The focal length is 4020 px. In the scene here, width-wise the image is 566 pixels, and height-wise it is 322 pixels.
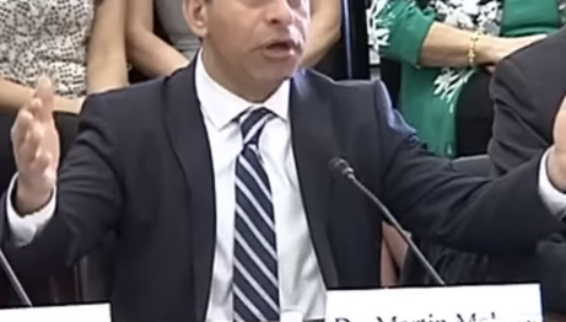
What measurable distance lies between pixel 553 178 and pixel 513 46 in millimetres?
2139

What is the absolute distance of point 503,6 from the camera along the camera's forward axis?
293 inches

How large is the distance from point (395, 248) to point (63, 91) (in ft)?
5.58

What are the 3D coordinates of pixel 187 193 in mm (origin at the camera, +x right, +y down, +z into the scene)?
(-127, 43, 5334)

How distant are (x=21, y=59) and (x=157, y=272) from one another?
199cm

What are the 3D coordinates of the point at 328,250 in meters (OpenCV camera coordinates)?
(0.06, 0.12, 5.37)

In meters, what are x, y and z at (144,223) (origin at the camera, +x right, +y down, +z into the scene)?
(-0.18, 0.08, 5.34)

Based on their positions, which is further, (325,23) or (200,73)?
(325,23)

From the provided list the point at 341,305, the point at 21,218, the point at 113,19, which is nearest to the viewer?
the point at 341,305

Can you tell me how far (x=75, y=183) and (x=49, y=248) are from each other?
0.20 metres

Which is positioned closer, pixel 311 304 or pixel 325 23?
pixel 311 304

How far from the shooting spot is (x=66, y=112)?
6948 mm

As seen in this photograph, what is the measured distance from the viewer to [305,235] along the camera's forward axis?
5377mm

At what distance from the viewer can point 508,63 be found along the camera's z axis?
5555mm

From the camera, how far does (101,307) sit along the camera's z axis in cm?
386

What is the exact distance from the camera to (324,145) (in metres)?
5.45

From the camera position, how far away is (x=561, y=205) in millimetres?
5182

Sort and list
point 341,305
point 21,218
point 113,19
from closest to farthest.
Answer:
point 341,305, point 21,218, point 113,19

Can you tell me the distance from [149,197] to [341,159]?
26cm

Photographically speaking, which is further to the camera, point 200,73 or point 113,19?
point 113,19

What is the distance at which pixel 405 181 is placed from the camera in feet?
18.1

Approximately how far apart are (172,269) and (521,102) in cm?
56

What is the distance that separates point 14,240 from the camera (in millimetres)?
5083
